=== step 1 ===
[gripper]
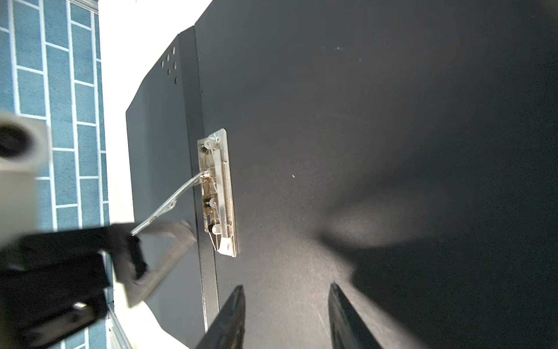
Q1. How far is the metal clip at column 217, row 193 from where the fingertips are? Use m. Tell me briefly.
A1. My estimate: 0.103 m.

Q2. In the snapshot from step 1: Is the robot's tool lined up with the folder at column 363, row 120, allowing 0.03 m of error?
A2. No.

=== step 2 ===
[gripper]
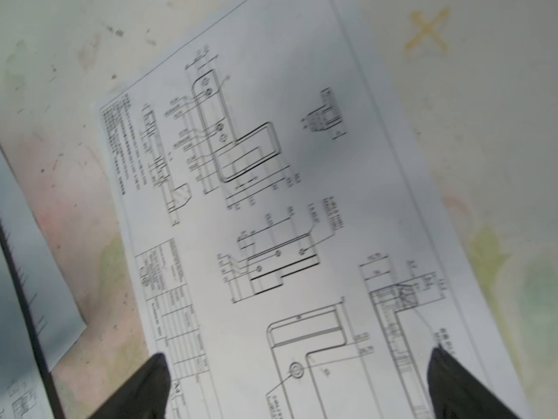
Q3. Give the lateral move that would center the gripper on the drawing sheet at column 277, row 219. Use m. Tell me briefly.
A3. 0.008 m left, roughly.

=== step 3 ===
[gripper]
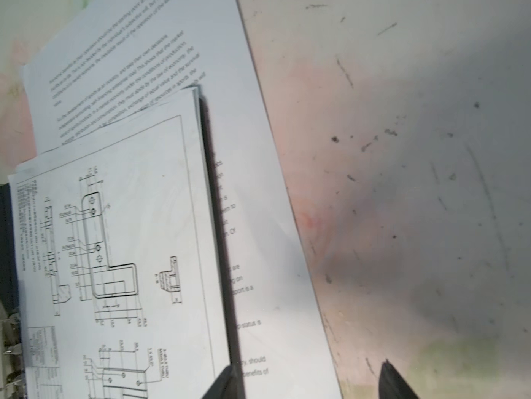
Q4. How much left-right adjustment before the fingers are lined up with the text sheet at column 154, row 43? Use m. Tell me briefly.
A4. Something like 0.097 m left.

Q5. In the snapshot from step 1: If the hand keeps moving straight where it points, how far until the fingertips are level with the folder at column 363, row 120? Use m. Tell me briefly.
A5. Approx. 0.036 m.

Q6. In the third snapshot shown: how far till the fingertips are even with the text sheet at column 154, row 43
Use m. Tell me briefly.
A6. 0.144 m along the approach axis.

